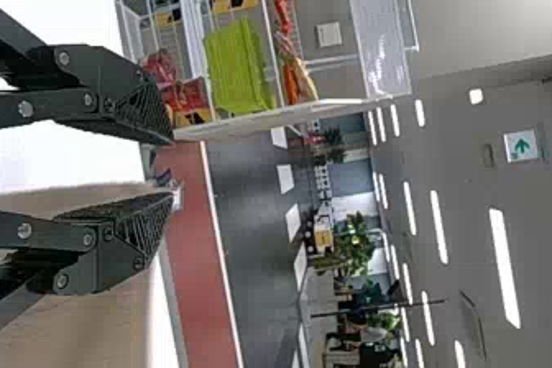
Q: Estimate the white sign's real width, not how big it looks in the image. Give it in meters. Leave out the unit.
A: 0.23
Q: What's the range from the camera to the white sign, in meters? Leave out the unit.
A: 2.75
